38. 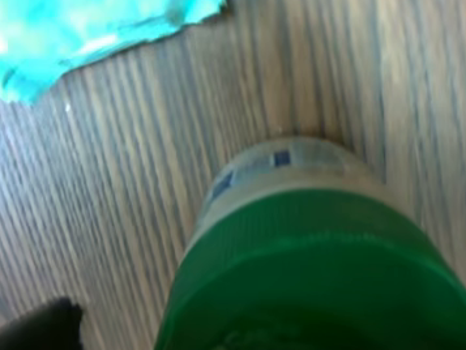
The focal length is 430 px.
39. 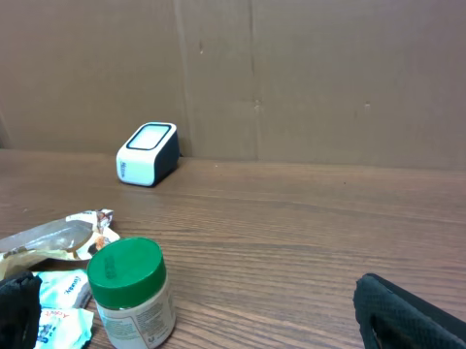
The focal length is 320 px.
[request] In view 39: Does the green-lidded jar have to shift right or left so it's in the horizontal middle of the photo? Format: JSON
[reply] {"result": "right"}
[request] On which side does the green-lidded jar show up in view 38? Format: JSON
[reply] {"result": "right"}
